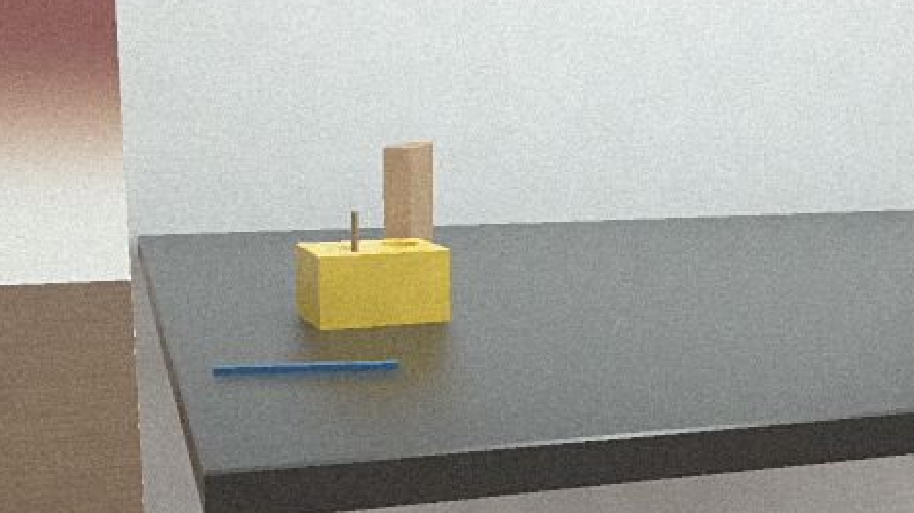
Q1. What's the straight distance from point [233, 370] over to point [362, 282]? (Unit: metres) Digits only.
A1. 0.18

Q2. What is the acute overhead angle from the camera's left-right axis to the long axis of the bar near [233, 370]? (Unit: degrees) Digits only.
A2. 8

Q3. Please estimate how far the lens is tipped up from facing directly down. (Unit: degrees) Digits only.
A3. 82

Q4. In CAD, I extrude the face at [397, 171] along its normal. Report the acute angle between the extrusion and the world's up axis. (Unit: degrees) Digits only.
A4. 90

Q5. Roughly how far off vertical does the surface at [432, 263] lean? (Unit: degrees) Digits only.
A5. 0

